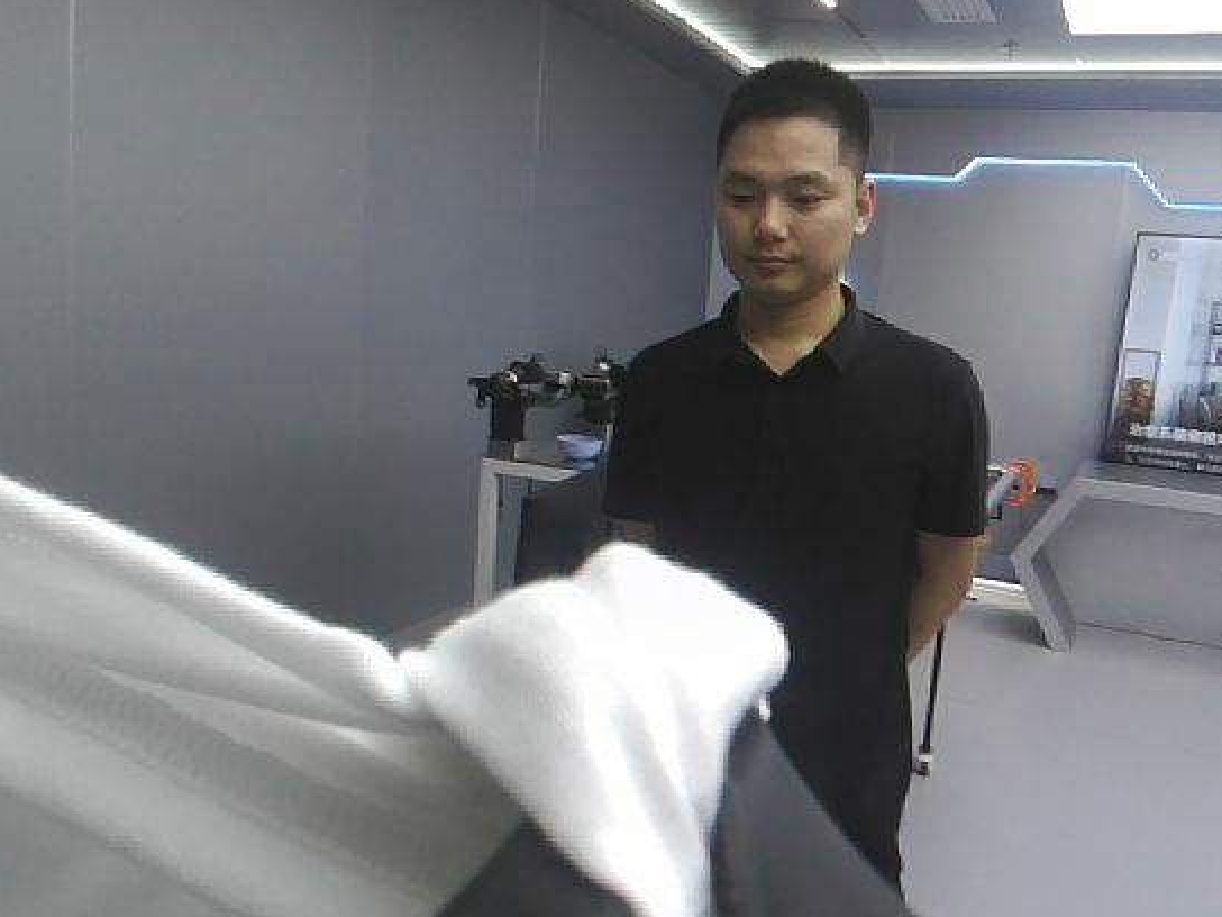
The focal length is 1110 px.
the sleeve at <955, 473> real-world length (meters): 0.19
